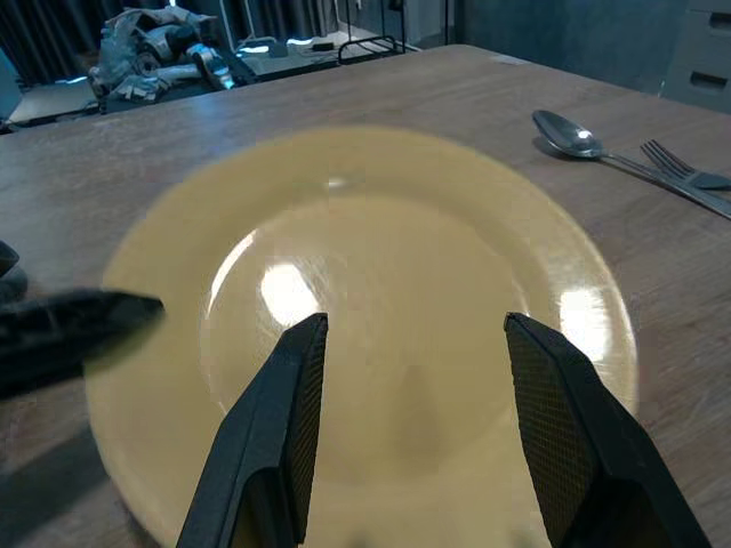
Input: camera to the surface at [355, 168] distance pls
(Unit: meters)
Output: Approx. 0.232 m
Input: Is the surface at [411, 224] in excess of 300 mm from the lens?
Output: No
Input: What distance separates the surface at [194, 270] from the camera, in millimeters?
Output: Approx. 197 mm
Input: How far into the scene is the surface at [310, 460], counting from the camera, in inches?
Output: Approx. 3.3 in
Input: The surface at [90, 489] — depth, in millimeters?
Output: Approx. 155 mm
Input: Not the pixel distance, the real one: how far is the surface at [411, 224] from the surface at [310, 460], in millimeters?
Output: Approx. 151 mm
